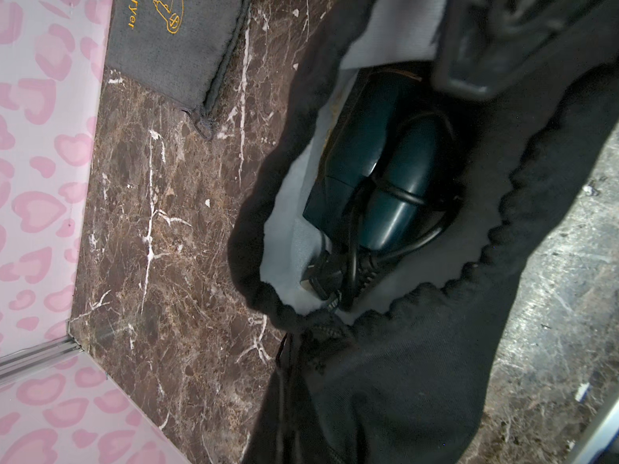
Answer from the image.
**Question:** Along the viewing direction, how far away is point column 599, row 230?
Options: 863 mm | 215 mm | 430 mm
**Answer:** 215 mm

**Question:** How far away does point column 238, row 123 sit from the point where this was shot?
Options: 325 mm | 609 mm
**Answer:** 325 mm

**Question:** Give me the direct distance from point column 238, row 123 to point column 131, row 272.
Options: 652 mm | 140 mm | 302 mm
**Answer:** 302 mm

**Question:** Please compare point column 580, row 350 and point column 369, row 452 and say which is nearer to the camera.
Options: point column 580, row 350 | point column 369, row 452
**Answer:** point column 369, row 452

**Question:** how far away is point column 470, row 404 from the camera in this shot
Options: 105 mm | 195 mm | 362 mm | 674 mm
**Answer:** 195 mm

